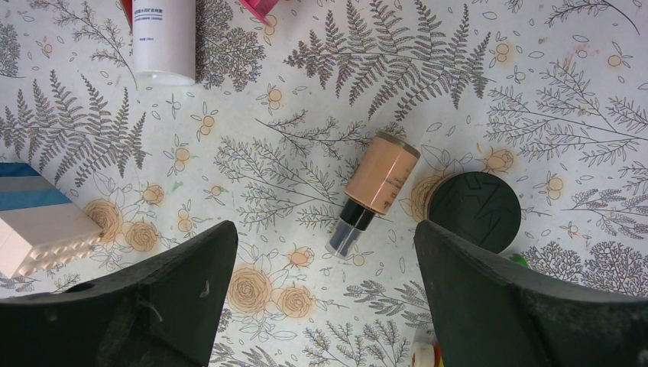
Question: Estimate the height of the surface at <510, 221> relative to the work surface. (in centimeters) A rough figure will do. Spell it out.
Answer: Three centimetres

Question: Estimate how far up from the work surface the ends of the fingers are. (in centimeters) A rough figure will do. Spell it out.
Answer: Twelve centimetres

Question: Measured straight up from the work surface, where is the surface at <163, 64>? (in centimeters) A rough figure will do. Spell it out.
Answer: Four centimetres

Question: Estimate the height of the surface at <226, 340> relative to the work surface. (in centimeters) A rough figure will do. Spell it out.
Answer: Zero centimetres

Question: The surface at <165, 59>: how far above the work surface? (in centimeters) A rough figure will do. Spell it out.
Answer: Four centimetres

